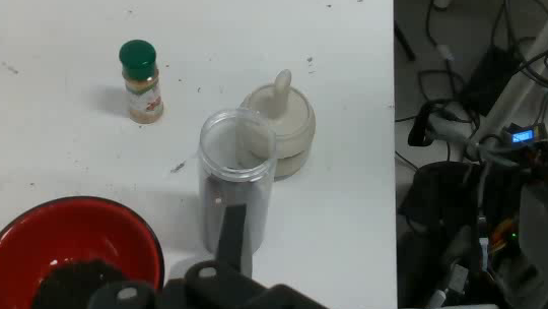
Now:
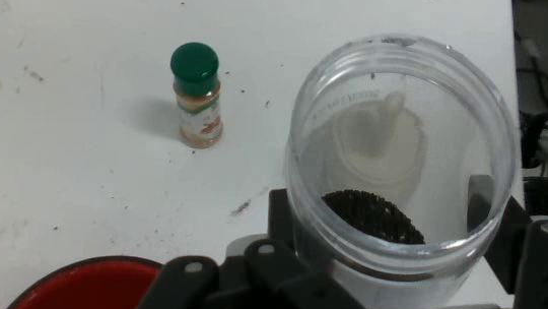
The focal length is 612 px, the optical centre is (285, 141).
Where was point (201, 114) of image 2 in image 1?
[144, 95]
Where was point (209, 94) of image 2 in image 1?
[149, 78]
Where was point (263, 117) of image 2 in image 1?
[195, 99]
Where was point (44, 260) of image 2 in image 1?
[23, 207]
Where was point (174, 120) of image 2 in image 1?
[124, 102]
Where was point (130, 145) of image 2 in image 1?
[89, 122]
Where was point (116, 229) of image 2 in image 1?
[79, 184]
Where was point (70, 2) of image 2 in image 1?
[38, 11]
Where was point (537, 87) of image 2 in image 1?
[449, 86]
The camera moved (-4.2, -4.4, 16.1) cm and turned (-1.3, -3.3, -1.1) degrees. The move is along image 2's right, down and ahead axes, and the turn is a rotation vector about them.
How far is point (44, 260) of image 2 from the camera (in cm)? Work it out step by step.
In image 1: (23, 207)
Lens distortion: small
With the camera's turn undone = (23, 207) rotated by (1.3, 3.3, 1.1) degrees = (63, 187)
Disparity in y = 187 - 260 = -73 px
Pixels from centre = 187 - 141 = 46 px
Depth = (focal length * move down - pixels from centre * move ahead) / disparity = (612 * (-4.4) - 46 * 16.1) / (-73) = (-2692.8 - 740.6) / (-73) = -3433.4 / (-73) = 47.0 cm
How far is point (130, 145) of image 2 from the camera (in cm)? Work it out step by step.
In image 1: (89, 122)
Lens distortion: small
With the camera's turn undone = (89, 122) rotated by (1.3, 3.3, 1.1) degrees = (128, 105)
Disparity in y = 105 - 145 = -40 px
Pixels from centre = 105 - 141 = -36 px
Depth = (focal length * move down - pixels from centre * move ahead) / disparity = (612 * (-4.4) - (-36) * 16.1) / (-40) = (-2692.8 - (-579.6)) / (-40) = -2113.2 / (-40) = 52.8 cm
